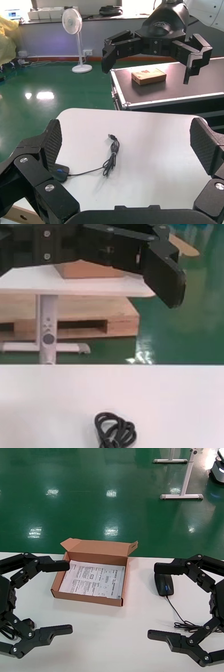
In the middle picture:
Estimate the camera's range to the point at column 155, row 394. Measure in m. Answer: 0.82 metres.
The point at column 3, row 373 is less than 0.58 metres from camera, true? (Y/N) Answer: N.
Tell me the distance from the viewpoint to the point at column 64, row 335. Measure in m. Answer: 2.57 metres.
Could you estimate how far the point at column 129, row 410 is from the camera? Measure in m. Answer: 0.78 metres.
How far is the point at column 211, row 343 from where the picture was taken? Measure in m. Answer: 2.68 metres.
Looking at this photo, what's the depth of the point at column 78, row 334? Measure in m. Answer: 2.59 metres.
